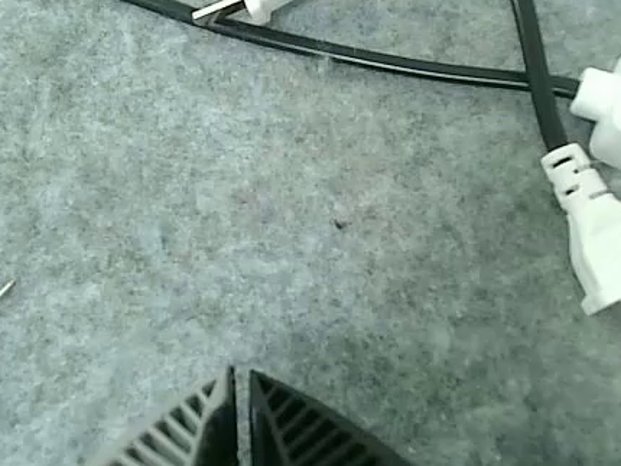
depth at the flat-prong plug at [617, 251] = 14.2 cm
depth to the spot at [9, 58] = 17.4 cm
camera-to-spot at [162, 7] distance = 17.5 cm
Euclidean distance the spot at [9, 58] to the flat-prong plug at [617, 251] = 15.6 cm
range to the spot at [340, 292] = 15.5 cm
distance from camera to the spot at [561, 292] = 15.2 cm
depth reading for the spot at [175, 173] = 16.4 cm
